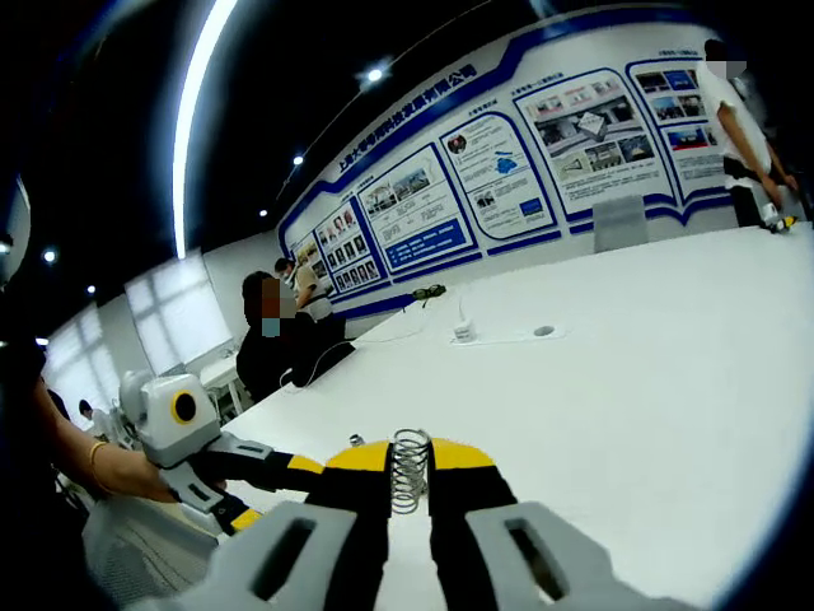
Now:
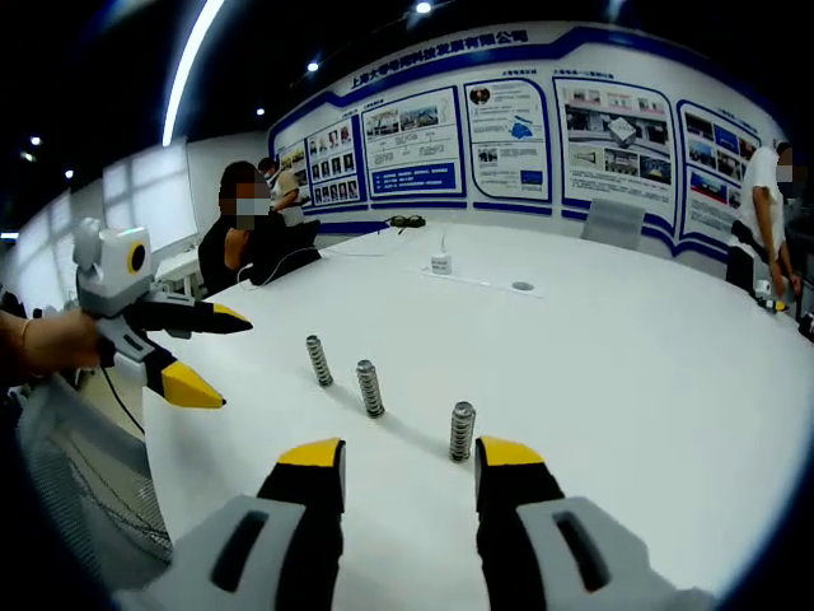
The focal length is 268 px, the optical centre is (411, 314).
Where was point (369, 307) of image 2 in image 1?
[408, 391]
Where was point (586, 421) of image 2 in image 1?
[621, 449]
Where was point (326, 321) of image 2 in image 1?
[371, 413]
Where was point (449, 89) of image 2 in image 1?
[428, 147]
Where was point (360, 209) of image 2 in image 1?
[384, 286]
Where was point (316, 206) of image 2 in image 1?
[341, 293]
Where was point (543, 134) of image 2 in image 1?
[526, 160]
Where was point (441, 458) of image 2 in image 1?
hidden
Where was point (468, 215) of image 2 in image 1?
[486, 265]
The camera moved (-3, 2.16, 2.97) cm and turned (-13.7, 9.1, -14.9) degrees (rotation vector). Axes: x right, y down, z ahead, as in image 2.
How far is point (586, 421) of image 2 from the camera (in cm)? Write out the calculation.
Same point in image 1: (621, 449)
Lens distortion: too large to triangulate
Estimated depth ≈ 19.0 cm
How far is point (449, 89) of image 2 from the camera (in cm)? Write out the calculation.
Same point in image 1: (428, 147)
Lens distortion: too large to triangulate
Estimated depth ≈ 171.7 cm
